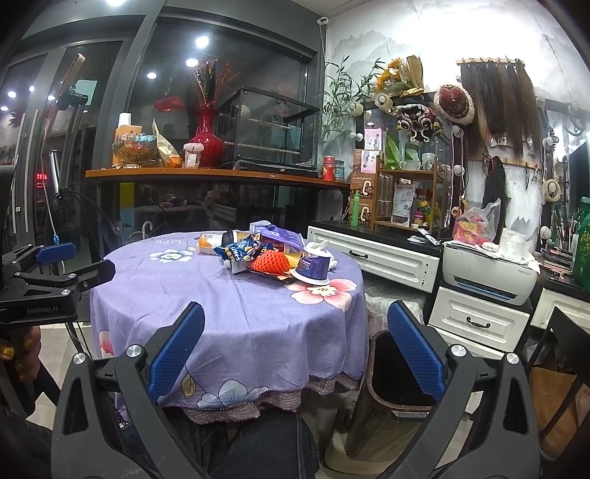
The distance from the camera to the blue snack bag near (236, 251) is 48 cm.
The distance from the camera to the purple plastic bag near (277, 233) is 62 cm.
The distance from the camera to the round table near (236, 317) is 33 cm.
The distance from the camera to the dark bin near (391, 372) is 58 cm.
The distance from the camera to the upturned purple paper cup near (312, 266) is 48 cm.
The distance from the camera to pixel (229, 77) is 117 cm.
